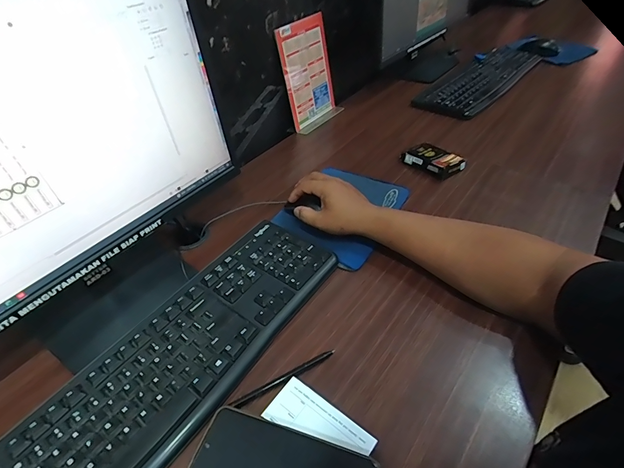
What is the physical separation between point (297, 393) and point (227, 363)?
3.36 inches

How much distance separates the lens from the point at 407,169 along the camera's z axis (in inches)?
26.36

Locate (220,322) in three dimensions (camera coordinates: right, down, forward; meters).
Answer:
(-0.111, 0.108, 0.429)

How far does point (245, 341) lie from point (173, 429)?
110mm

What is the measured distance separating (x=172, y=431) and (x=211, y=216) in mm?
344

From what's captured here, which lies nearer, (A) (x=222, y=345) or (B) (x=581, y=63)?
(A) (x=222, y=345)

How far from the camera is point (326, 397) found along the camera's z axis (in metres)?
0.374

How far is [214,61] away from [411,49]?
1.903 feet

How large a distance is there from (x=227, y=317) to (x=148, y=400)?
0.118 meters

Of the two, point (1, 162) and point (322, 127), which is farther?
point (322, 127)

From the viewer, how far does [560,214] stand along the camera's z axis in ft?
1.965

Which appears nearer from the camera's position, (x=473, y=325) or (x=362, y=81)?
(x=473, y=325)

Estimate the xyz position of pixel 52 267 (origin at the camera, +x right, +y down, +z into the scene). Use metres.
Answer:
(-0.294, 0.038, 0.400)

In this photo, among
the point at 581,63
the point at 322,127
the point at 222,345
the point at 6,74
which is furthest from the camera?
the point at 581,63

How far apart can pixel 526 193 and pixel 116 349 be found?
0.662 meters

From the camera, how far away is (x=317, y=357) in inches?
15.85

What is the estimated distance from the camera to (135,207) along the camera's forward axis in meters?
0.458

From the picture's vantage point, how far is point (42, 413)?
0.367m

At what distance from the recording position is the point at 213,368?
0.391 meters

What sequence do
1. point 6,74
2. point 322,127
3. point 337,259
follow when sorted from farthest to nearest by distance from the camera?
point 322,127, point 337,259, point 6,74

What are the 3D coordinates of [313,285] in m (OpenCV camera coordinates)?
(0.002, 0.069, 0.474)

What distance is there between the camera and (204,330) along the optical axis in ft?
1.391

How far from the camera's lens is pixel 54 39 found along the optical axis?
335mm
